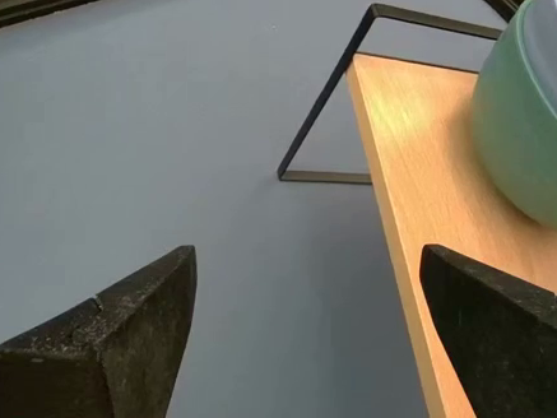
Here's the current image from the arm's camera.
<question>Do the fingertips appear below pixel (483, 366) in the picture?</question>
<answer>no</answer>
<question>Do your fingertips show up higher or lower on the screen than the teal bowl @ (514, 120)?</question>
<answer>lower</answer>
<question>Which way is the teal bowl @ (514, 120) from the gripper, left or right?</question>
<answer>right</answer>
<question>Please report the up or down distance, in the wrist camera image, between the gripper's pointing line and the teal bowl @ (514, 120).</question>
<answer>up by 2.1 centimeters</answer>
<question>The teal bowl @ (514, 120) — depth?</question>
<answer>19.6 centimeters</answer>
